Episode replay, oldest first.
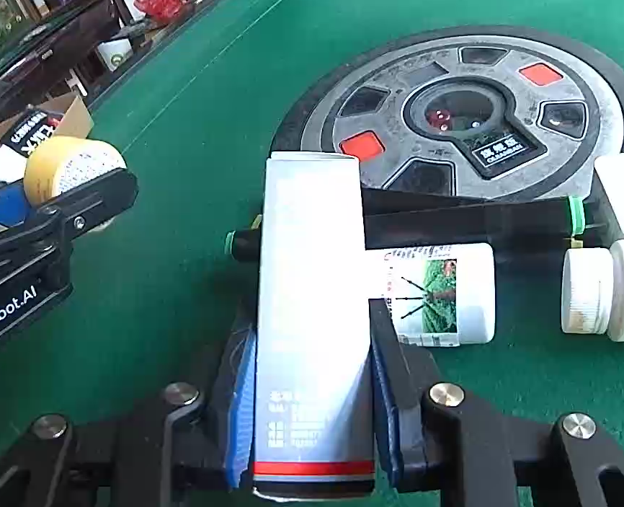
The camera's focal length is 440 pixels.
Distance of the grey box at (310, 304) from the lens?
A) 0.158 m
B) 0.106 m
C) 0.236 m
B
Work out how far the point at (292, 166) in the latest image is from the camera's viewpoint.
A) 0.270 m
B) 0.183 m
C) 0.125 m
C
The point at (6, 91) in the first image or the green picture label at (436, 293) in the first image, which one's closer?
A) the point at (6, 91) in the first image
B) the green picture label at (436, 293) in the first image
B
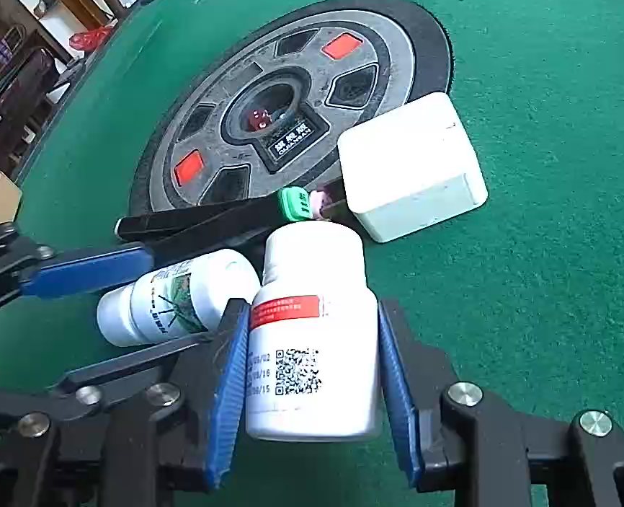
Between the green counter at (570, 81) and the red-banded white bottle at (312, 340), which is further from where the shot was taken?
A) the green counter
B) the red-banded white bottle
A
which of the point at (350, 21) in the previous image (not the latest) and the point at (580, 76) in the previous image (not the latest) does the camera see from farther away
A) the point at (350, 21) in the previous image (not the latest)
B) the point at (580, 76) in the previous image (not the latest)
A
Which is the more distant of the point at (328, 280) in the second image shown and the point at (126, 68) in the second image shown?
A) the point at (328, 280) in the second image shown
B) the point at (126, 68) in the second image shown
B
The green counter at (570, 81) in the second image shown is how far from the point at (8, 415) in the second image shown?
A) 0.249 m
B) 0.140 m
A
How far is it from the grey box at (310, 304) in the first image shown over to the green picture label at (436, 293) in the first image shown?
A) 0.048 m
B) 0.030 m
A
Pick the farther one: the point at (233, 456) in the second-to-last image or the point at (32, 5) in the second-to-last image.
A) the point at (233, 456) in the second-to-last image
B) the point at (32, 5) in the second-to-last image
B
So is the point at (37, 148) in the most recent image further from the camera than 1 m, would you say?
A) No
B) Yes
A
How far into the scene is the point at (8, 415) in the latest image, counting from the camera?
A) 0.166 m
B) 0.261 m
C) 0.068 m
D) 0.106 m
D
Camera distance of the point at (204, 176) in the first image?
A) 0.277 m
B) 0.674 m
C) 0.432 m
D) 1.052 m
A
